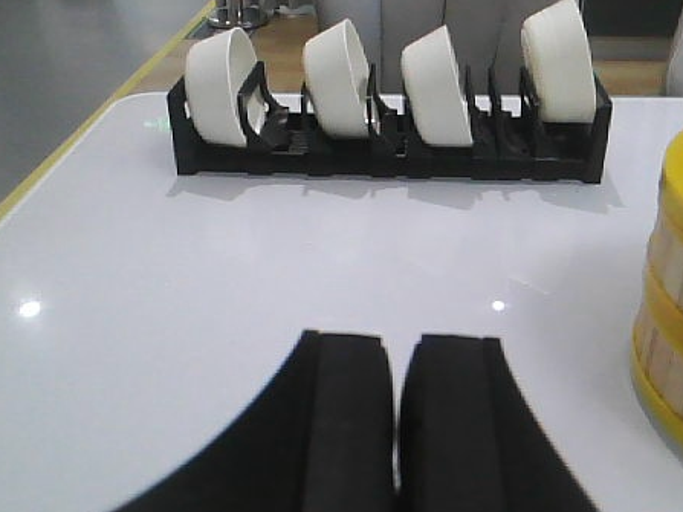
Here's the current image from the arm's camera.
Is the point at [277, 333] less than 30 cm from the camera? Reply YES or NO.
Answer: NO
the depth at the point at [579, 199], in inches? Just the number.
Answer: 26.3
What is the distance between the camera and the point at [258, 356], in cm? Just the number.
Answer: 49.6
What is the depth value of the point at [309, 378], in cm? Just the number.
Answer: 10.2
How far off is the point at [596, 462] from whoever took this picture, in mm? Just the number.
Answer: 409
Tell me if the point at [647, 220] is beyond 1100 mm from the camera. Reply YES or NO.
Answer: NO
